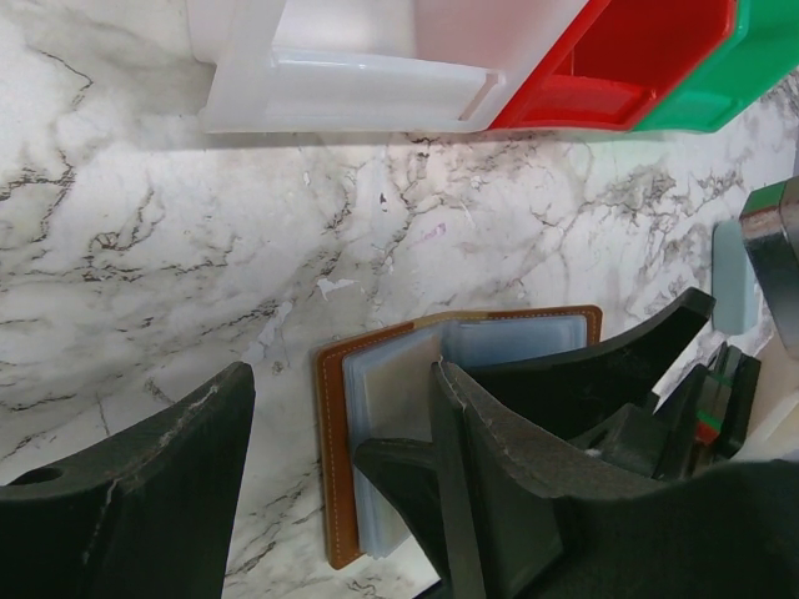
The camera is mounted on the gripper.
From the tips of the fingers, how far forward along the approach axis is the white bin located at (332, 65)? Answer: About 7.4 centimetres, forward only.
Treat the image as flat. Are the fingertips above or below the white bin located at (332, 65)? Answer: In the image, the fingertips are below the white bin located at (332, 65).
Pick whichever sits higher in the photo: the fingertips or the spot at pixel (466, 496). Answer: The fingertips are higher in the photo.
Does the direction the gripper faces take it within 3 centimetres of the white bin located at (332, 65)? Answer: no
